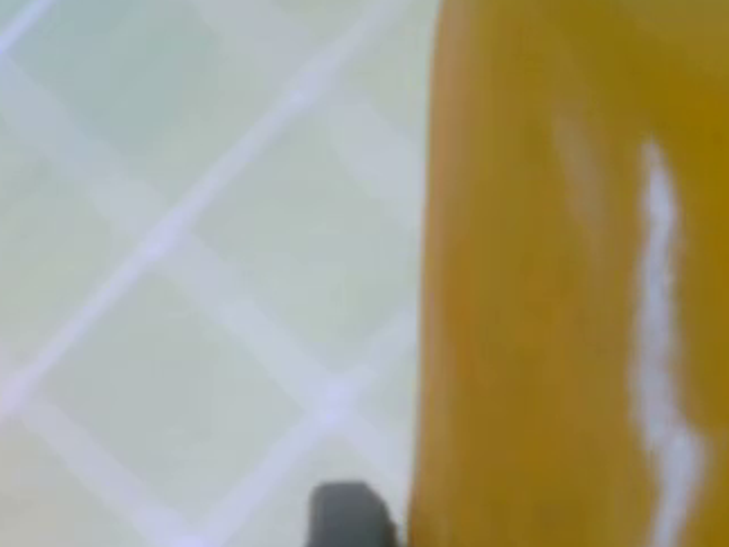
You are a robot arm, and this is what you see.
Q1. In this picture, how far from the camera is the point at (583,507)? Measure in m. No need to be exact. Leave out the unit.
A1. 0.09

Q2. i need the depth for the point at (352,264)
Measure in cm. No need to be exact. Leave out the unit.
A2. 28

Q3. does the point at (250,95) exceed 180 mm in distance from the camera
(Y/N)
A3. Y.

